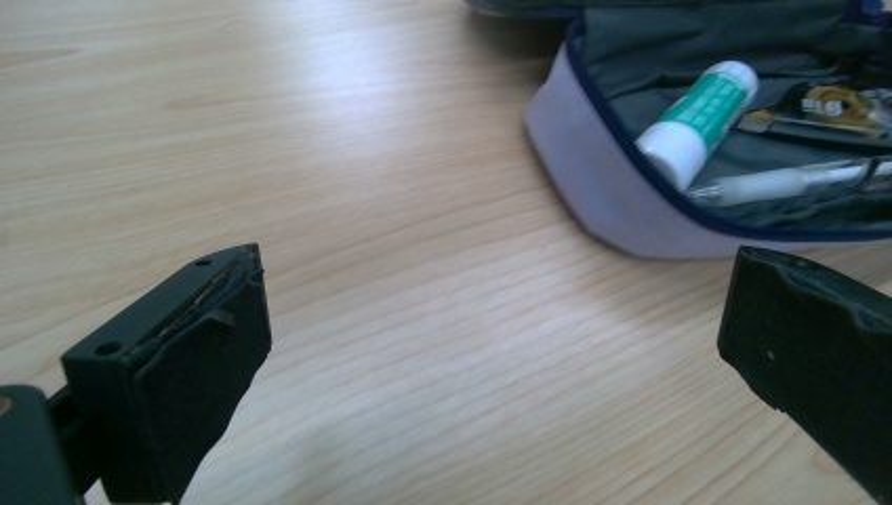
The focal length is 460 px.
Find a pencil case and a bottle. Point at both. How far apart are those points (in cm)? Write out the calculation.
Pencil case: pixel (640, 47), depth ≈ 22.3 cm
Bottle: pixel (686, 133), depth ≈ 17.6 cm
Difference in the image plane ≈ 5.4 cm
Depth difference = 22.3 − 17.6 = 4.7 cm
Straight-line distance = √(difference in the image plane² + depth difference²) = √(5.4² + 4.7²) = 7.2 cm
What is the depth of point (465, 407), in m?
0.137
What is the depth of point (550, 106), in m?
0.185
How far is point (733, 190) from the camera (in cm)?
17.7
